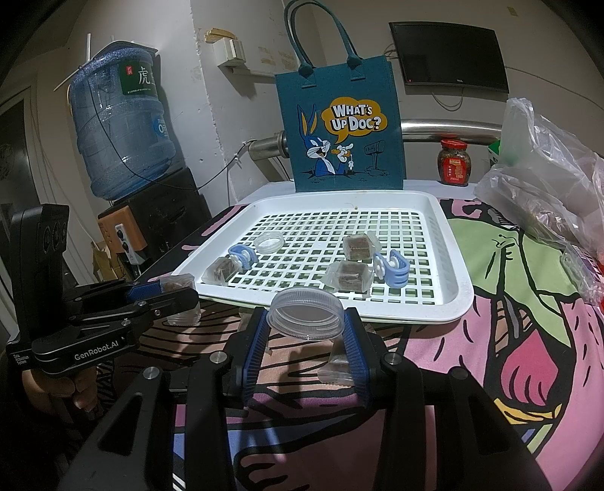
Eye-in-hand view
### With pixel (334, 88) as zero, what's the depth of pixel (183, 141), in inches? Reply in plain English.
The gap is 5.9 in.

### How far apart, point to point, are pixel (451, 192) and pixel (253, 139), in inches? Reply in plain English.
Somewhere around 22.3 in.

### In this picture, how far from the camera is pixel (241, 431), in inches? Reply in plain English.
4.8 in.

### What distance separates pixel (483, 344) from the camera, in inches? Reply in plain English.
Roughly 5.2 in.

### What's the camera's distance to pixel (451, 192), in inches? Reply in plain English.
Approximately 15.8 in.

